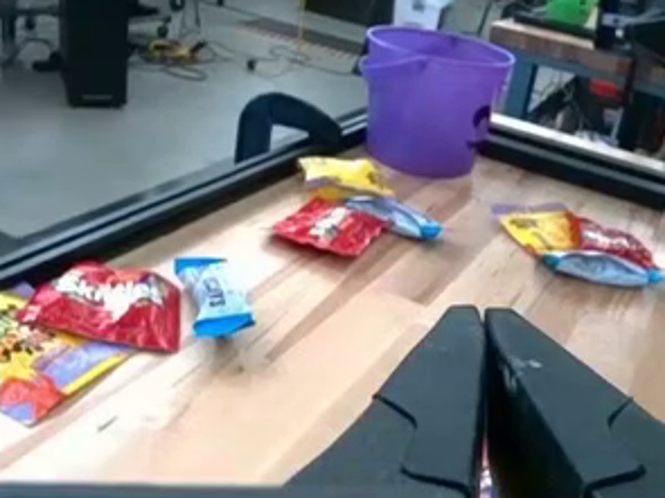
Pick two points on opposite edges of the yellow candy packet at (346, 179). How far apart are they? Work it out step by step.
Physical span ~ 6.6 cm
Edges: (305, 179), (384, 179)
Span in the image = 384 - 305 = 79 px
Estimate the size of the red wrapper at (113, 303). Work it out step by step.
Physical span ~ 7.5 cm
Edges: (37, 290), (179, 315)
Span in the image = sqrt((179 - 37)**2 + (315 - 290)**2) = 144 px
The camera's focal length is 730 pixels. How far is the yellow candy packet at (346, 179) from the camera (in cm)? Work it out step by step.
Depth = focal length * physical span / span in the image = 730 * 6.6 / 79 = 61.0 cm
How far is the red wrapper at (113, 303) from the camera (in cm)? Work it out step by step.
Depth = focal length * physical span / span in the image = 730 * 7.5 / 144 = 38.0 cm
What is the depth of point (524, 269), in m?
0.556
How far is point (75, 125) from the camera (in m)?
3.035
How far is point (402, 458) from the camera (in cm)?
6.3
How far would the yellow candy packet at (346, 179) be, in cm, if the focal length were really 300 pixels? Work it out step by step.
Depth = focal length * physical span / span in the image = 300 * 6.6 / 79 = 25.1 cm
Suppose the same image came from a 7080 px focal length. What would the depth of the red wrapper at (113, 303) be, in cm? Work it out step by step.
Depth = focal length * physical span / span in the image = 7080 * 7.5 / 144 = 368.8 cm
